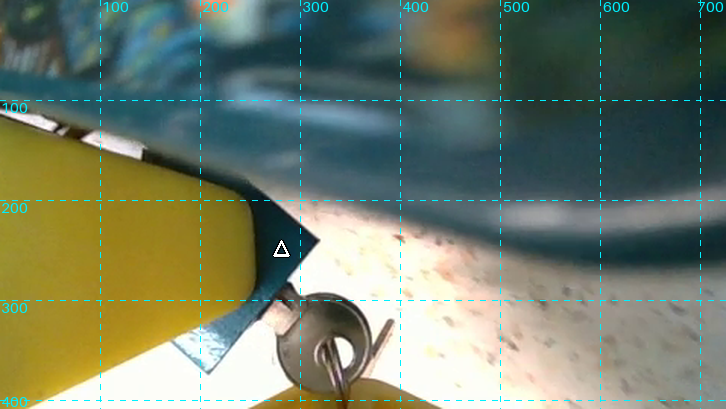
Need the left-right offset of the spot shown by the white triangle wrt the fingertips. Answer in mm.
9 millimetres left to line up with the spot shown by the white triangle.
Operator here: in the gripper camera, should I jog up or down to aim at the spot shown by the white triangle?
Looks like up.
